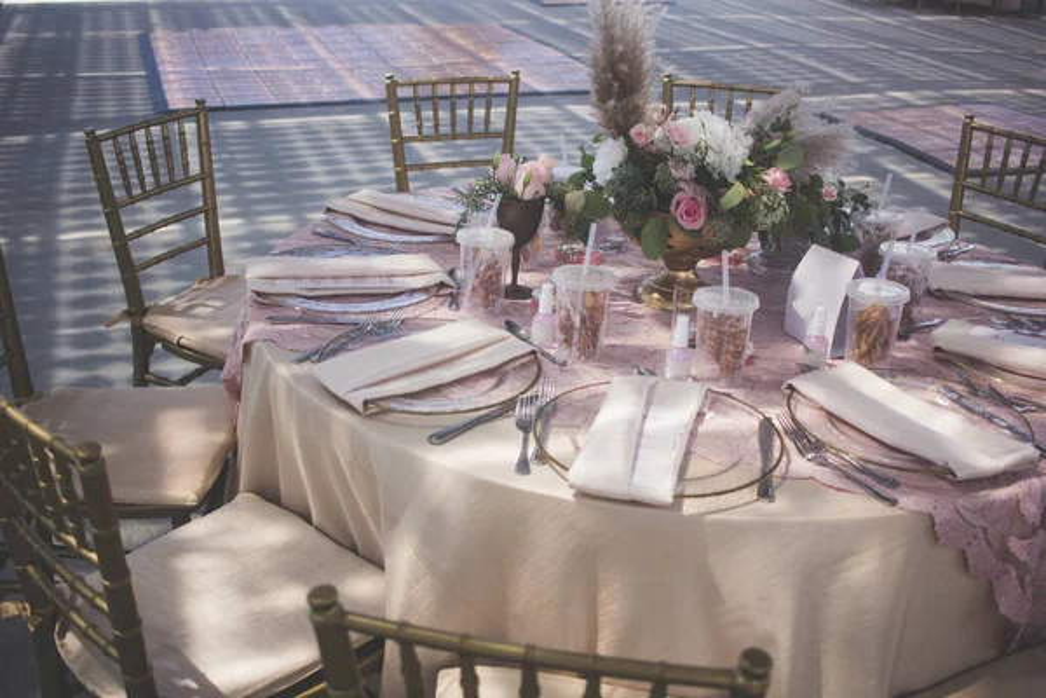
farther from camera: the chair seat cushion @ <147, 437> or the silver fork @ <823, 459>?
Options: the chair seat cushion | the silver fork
the chair seat cushion
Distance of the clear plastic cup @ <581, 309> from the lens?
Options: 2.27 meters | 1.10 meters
2.27 meters
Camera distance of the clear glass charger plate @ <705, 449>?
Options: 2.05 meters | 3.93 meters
2.05 meters
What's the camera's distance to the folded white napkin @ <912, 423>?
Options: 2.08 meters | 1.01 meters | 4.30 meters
2.08 meters
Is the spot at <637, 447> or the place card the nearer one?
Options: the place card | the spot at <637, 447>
the spot at <637, 447>
